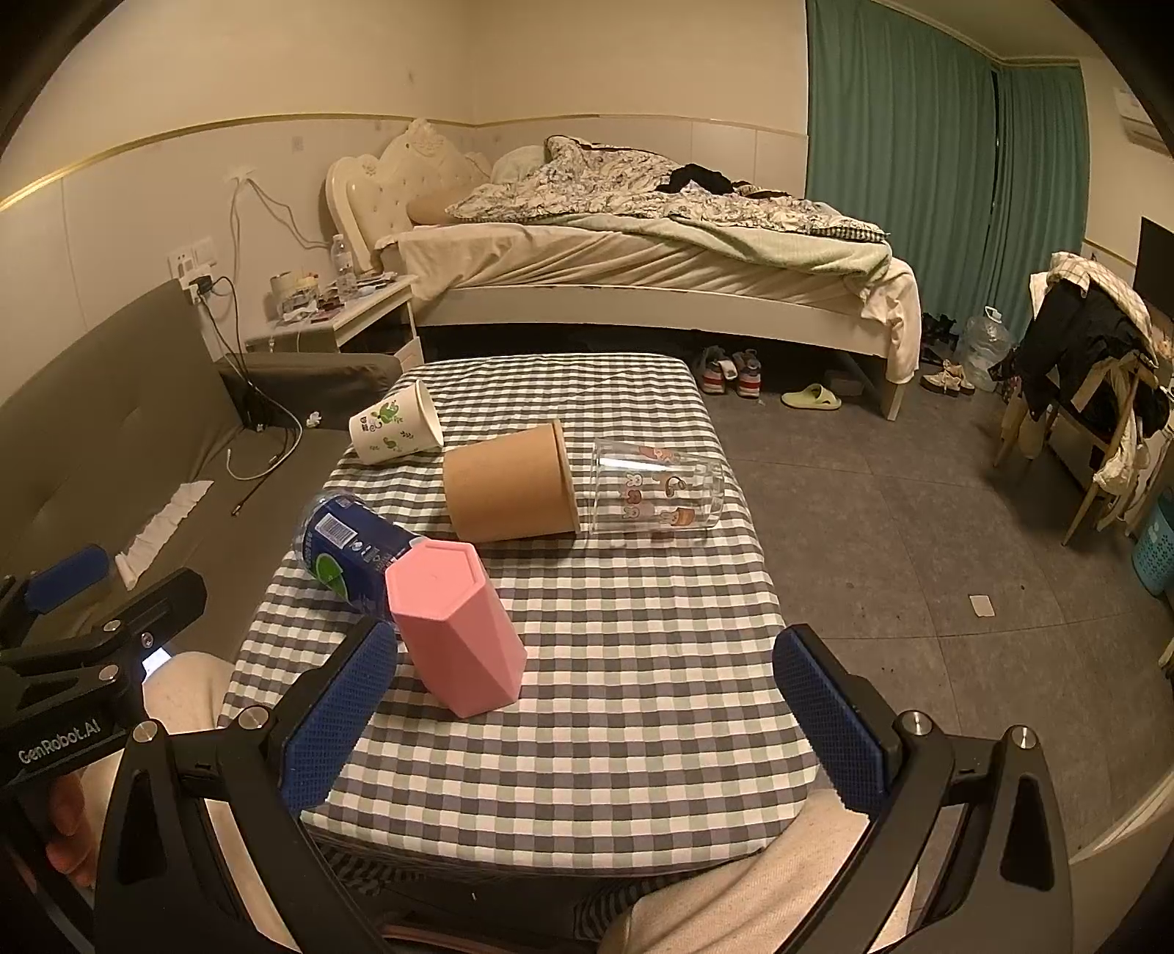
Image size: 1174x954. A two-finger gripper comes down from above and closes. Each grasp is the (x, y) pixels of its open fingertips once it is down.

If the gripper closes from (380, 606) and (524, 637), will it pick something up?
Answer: Yes

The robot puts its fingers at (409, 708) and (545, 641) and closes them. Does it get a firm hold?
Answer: No

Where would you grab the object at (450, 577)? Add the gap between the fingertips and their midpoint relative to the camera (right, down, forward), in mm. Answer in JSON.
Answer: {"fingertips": [[388, 650], [517, 595]], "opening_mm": 74, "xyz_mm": [-69, 67, 217]}

